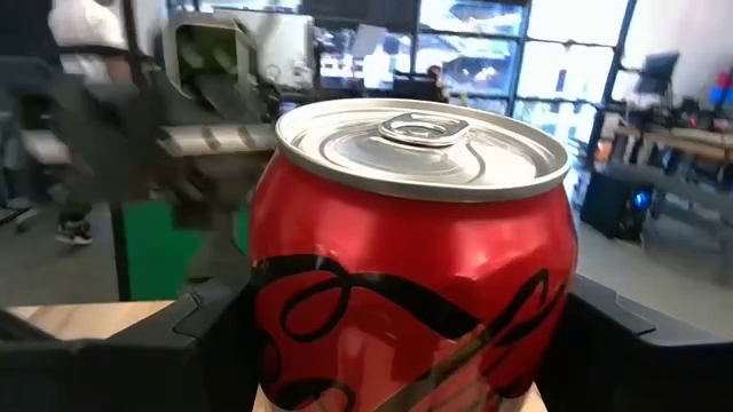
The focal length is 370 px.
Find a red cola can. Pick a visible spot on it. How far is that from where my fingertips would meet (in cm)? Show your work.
Where the fingertips would meet: at (399, 265), depth ~ 10.9 cm
Red cola can: at (414, 242), depth ~ 6.2 cm
Ahead = object depth - fingertip depth = 6.2 - 10.9 = -4.7 cm
Right of the fingertips ~ -0.2 cm
Down from the fingertips ~ -1.2 cm
Straight-line distance = sqrt(ahead**2 + right**2 + down**2) = sqrt((-4.7)**2 + (-0.2)**2 + (-1.2)**2) = 4.9 cm
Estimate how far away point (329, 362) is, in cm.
6.7
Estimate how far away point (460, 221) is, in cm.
6.3
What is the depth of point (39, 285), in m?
2.043
